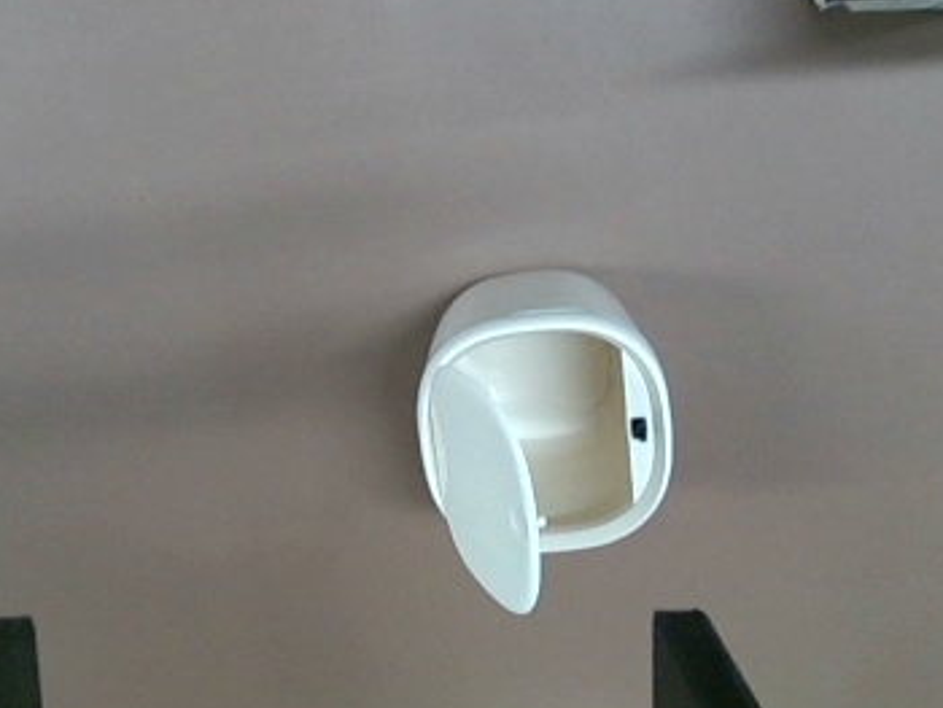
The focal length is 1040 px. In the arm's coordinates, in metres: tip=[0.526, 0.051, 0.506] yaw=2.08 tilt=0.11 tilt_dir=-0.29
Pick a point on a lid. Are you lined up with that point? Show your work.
Lid: at (483, 472)
Where the gripper would land: (476, 162)
Gap right in the picture ≈ 0.008 m
Gap up in the picture ≈ -0.142 m
Picture right, in the arm's axes = (cos(yaw), sin(yaw)) = (cos(2.08), sin(2.08)) = (-0.487, 0.873)
Picture up, in the arm's axes = (-sin(yaw), cos(yaw)) = (-0.873, -0.487)
Move = gap right × picture right + gap up × picture up = 0.008 × (-0.487, 0.873) + (-0.142) × (-0.873, -0.487) = (0.120, 0.076) m
Goal = tip + move = (0.526, 0.051) + (0.120, 0.076) = (0.646, 0.127) m
Distance to move = √(0.120² + 0.076²) = 0.142 m
Lined up (within 0.02 m)? 0.142 ≥ 0.02, so no
